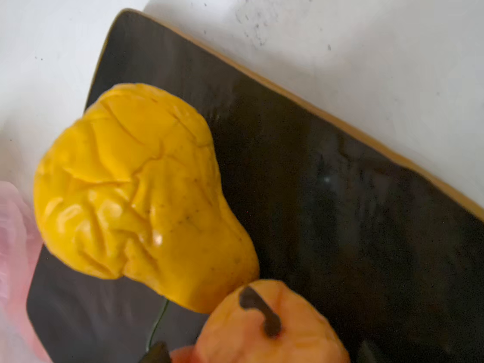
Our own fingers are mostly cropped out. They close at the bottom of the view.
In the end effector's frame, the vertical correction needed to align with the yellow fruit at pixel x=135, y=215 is 1.8 inches up.
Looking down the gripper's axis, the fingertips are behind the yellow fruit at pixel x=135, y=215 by 0.3 inches.
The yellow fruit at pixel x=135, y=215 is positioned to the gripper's left.
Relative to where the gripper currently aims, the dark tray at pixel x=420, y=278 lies 1.9 inches to the right and 1.1 inches up.
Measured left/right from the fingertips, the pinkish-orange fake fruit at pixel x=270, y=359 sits 0.1 inches to the right.
